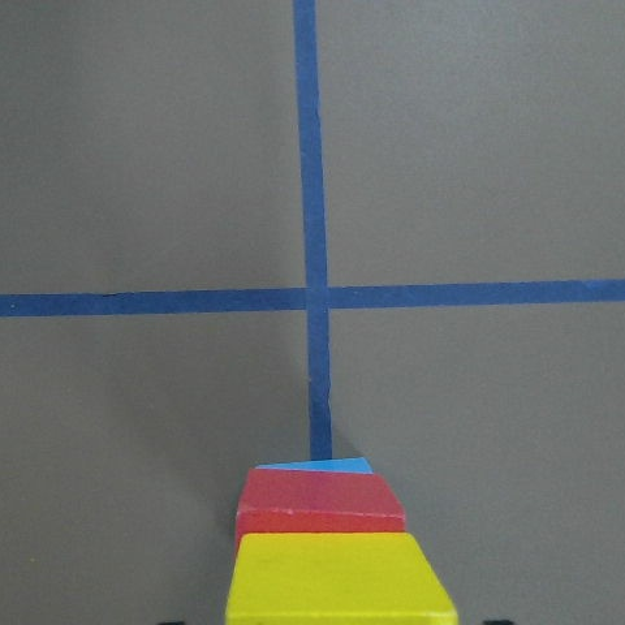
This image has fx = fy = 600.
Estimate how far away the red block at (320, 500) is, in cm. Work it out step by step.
True size ~ 5.5 cm
Opposite edges: (238, 506), (393, 495)
Size in the image = sqrt((393 - 238)**2 + (506 - 495)**2) = 155 px
Depth = focal length * true size / size in the image = 600 * 5.5 / 155 = 21.3 cm
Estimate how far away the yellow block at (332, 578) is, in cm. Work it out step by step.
True size ~ 5.4 cm
Opposite edges: (233, 578), (436, 578)
Size in the image = 436 - 233 = 203 px
Depth = focal length * true size / size in the image = 600 * 5.4 / 203 = 16.0 cm
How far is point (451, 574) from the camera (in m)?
0.276
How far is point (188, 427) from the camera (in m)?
0.274
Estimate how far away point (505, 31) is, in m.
0.274
